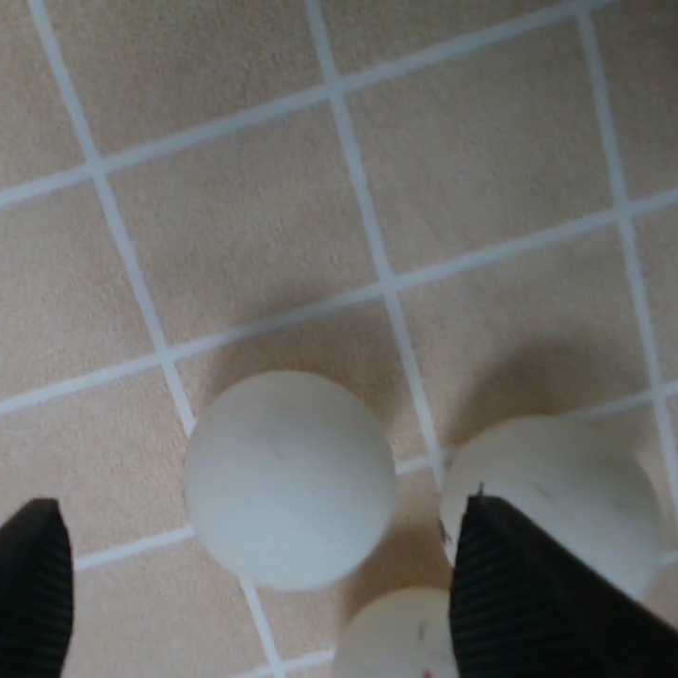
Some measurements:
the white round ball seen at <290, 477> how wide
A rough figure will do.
4cm

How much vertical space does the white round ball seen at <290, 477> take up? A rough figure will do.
3cm

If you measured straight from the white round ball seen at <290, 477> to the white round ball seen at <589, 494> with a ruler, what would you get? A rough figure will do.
5cm

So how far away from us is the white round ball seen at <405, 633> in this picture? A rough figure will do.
16cm

